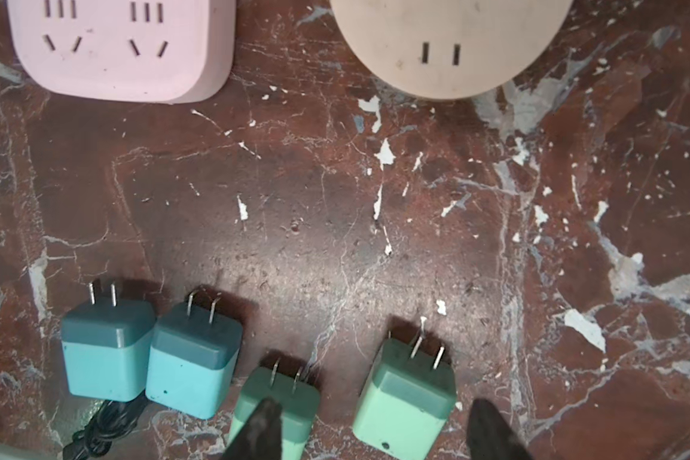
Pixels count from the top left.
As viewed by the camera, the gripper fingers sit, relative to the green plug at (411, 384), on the left.
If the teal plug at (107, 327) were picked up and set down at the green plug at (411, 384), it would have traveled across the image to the right.
